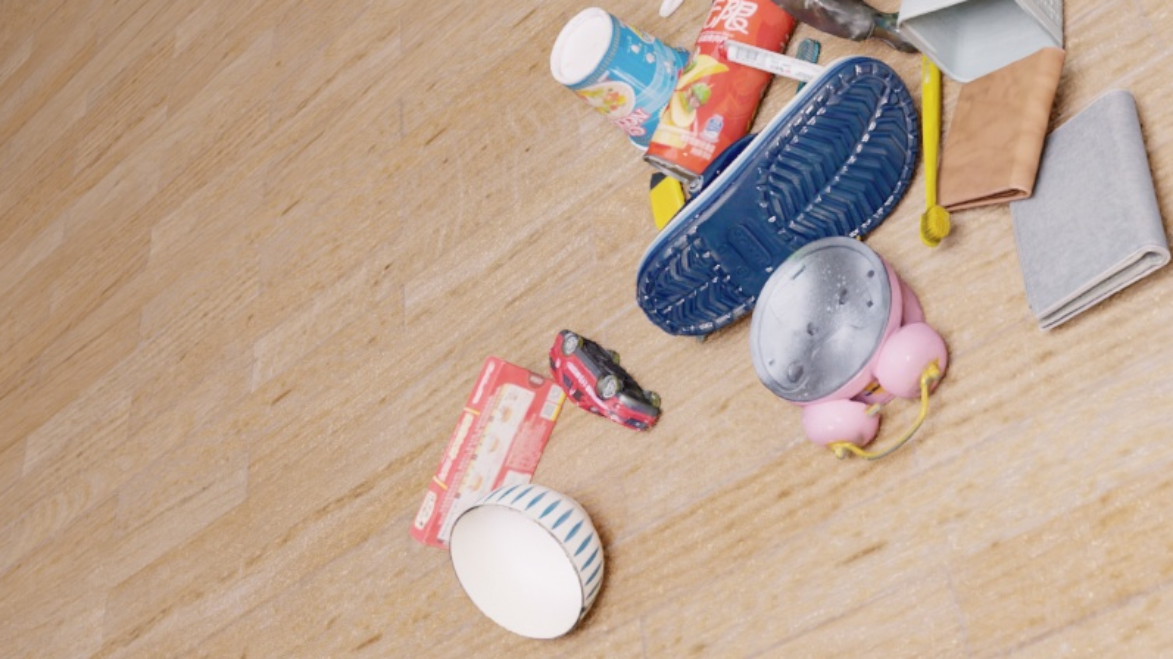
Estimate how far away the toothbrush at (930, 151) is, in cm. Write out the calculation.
Edges: (934, 62), (933, 246)
Real size across the view ~ 12.8 cm
Size in the image = sqrt((934 - 933)**2 + (246 - 62)**2) = 184 px
Focal length ~ 1350 px
Depth = focal length * real size / size in the image = 1350 * 12.8 / 184 = 93.9 cm
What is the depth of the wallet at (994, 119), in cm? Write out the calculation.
Edges: (1063, 51), (942, 205)
Real size across the view ~ 13.1 cm
Size in the image = sqrt((1063 - 942)**2 + (205 - 51)**2) = 196 px
Depth = focal length * real size / size in the image = 1350 * 13.1 / 196 = 90.2 cm
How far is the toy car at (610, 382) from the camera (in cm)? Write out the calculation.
Edges: (549, 352), (660, 415)
Real size across the view ~ 10.0 cm
Size in the image = sqrt((660 - 549)**2 + (415 - 352)**2) = 128 px
Depth = focal length * real size / size in the image = 1350 * 10.0 / 128 = 105.5 cm
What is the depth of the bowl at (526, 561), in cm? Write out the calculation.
Edges: (450, 555), (604, 555)
Real size across the view ~ 11.4 cm
Size in the image = 604 - 450 = 154 px
Depth = focal length * real size / size in the image = 1350 * 11.4 / 154 = 99.9 cm
